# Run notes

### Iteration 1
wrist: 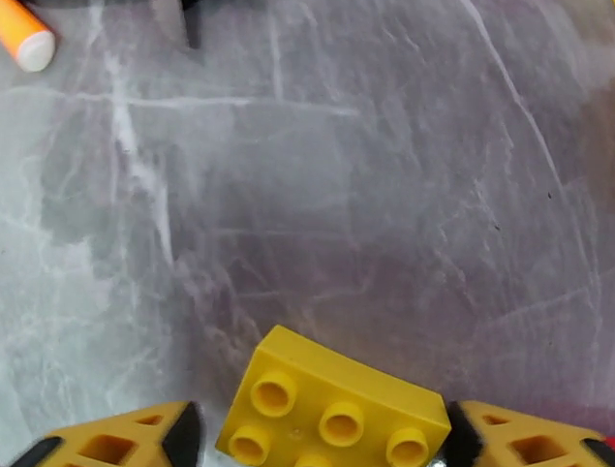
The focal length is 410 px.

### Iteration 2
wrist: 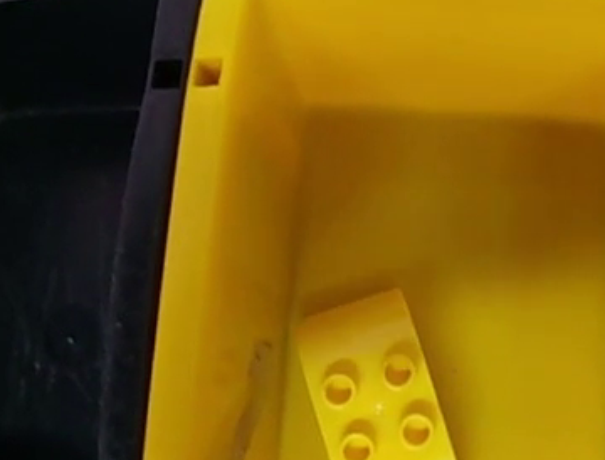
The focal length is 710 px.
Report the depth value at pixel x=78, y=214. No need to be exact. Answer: ~9 inches
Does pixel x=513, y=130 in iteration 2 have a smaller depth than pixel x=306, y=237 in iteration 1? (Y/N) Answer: N
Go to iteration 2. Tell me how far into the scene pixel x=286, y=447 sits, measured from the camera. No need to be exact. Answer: ~8 inches
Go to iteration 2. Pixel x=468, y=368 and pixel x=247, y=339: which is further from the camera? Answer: Pixel x=468, y=368
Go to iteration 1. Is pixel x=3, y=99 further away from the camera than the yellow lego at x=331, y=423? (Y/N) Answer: Y
